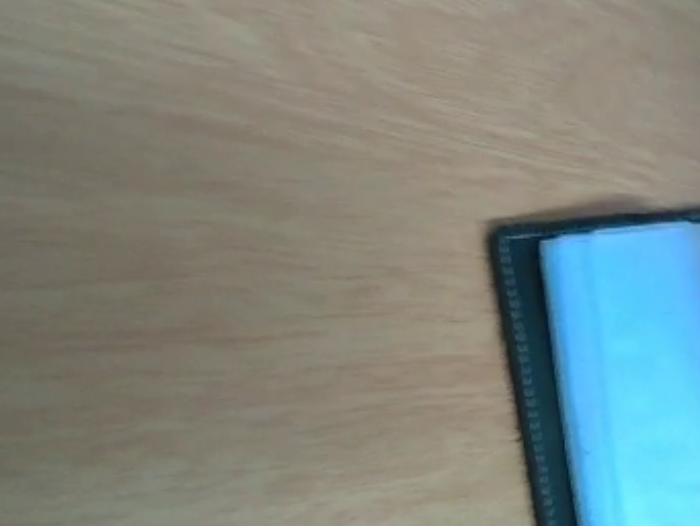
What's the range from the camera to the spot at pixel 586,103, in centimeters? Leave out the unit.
24.5
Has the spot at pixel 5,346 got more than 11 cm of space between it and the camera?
yes
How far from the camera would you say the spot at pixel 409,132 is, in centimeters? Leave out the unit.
19.9
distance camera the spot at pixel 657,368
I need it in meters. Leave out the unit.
0.225
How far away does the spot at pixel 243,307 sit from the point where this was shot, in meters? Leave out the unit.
0.165
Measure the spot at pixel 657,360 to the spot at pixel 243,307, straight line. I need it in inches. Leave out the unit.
5.0
